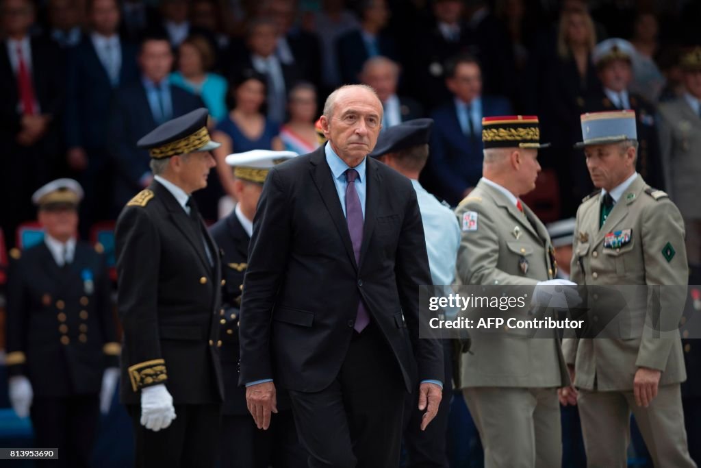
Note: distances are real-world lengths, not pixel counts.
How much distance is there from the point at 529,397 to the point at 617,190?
3.68 feet

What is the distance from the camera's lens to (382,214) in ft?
26.5

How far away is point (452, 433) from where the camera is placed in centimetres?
1370

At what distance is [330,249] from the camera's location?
7.86 meters

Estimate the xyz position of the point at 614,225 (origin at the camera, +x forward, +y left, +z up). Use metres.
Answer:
(10.27, -1.26, 0.04)

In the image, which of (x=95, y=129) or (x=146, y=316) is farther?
(x=95, y=129)

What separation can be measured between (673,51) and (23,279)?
8.66 meters

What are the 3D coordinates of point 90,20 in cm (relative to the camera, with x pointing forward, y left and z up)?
(1891, 229, 187)

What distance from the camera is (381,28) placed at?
2023 cm

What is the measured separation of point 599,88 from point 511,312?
798cm

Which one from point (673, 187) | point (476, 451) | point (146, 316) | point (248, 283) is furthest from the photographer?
point (673, 187)

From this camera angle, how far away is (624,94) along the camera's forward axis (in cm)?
1731

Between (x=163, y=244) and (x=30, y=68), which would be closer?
(x=163, y=244)

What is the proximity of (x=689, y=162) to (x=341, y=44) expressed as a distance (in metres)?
3.90

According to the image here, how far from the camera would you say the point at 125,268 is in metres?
9.58

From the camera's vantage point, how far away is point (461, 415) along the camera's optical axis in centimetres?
1388

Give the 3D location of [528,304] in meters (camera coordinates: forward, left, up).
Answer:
(9.87, -0.81, -0.32)

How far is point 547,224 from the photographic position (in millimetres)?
18047

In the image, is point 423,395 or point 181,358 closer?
point 423,395

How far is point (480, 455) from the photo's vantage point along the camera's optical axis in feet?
44.5

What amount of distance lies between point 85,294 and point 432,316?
6063 mm

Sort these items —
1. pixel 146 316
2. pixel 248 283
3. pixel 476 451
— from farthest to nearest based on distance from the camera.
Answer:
1. pixel 476 451
2. pixel 146 316
3. pixel 248 283

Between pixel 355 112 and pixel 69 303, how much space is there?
6393 millimetres
